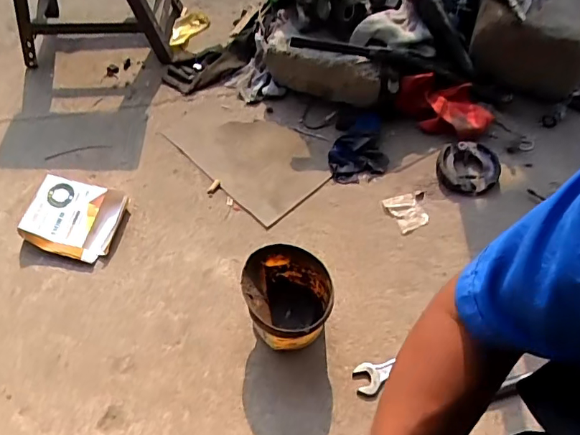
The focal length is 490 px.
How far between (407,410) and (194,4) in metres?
0.936

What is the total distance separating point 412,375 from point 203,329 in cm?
39.2

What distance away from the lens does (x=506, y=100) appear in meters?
0.854

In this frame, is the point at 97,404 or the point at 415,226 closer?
the point at 97,404

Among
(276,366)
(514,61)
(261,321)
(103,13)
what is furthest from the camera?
(103,13)

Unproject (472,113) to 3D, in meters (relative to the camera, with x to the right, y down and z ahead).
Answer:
(0.316, -0.181, 0.842)

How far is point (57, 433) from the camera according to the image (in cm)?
64.2

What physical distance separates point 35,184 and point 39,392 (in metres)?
0.342

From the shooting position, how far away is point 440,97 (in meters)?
0.840

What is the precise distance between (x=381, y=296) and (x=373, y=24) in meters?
0.439

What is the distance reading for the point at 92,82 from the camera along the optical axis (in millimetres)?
946

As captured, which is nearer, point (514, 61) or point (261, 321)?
point (261, 321)

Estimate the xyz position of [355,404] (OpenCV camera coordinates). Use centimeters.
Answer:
(8.9, 25.2, 65.6)

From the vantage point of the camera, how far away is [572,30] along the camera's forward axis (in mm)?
756

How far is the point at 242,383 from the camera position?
67.5 cm

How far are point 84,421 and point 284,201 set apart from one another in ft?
1.453

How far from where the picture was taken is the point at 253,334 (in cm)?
70.9

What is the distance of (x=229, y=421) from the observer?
65.1 centimetres

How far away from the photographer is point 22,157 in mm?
860

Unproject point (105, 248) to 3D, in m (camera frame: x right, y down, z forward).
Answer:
(-0.292, 0.048, 0.769)

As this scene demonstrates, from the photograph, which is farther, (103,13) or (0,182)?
(103,13)

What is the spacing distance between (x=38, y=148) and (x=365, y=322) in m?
0.642

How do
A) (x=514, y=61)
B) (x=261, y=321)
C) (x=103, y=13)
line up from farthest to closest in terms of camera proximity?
1. (x=103, y=13)
2. (x=514, y=61)
3. (x=261, y=321)
